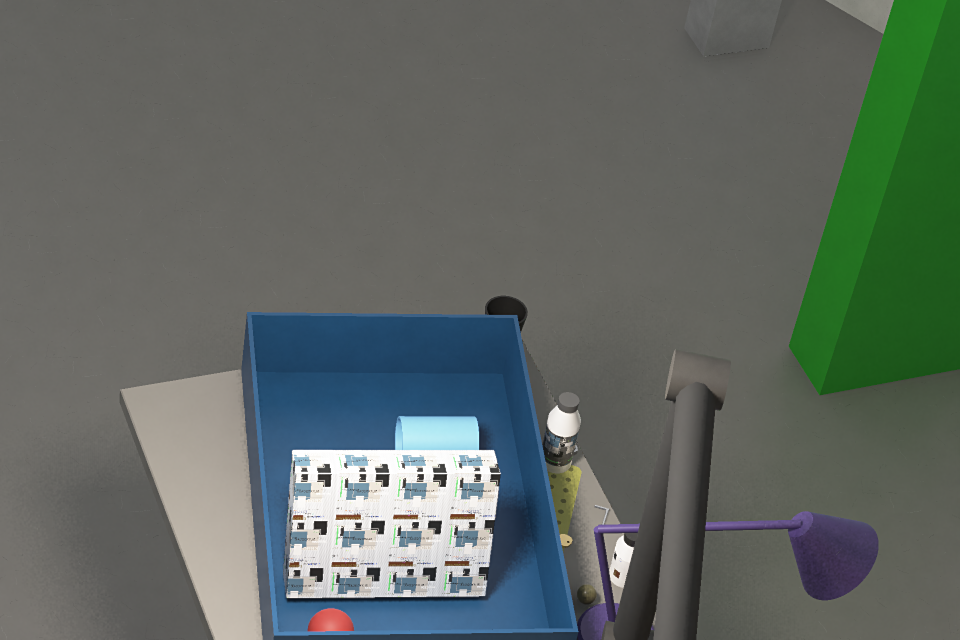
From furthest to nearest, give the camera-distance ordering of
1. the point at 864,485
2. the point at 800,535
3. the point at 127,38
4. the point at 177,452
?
the point at 127,38 > the point at 864,485 > the point at 177,452 > the point at 800,535

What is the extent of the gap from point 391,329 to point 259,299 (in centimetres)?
128.6

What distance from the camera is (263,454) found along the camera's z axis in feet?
11.86

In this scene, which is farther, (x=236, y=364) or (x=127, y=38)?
(x=127, y=38)

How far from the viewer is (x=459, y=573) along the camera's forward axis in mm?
3433

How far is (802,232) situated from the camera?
5.33 m

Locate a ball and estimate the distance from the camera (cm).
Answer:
[586,594], 347.6 cm

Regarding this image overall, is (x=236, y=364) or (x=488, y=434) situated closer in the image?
(x=488, y=434)

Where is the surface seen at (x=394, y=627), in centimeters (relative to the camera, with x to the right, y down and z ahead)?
(-11.6, 41.7, 341.5)

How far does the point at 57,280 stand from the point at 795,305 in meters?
1.49

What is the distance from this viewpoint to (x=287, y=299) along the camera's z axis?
195.46 inches

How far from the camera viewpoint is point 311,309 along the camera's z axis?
4.95 m

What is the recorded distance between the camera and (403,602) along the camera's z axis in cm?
344.9

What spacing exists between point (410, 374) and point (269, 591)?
0.58 metres

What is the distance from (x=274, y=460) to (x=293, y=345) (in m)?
0.19

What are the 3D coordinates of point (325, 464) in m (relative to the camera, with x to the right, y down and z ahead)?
(-0.205, 0.192, 3.337)

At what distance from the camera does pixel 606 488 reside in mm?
4709

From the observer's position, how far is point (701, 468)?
2.88 metres
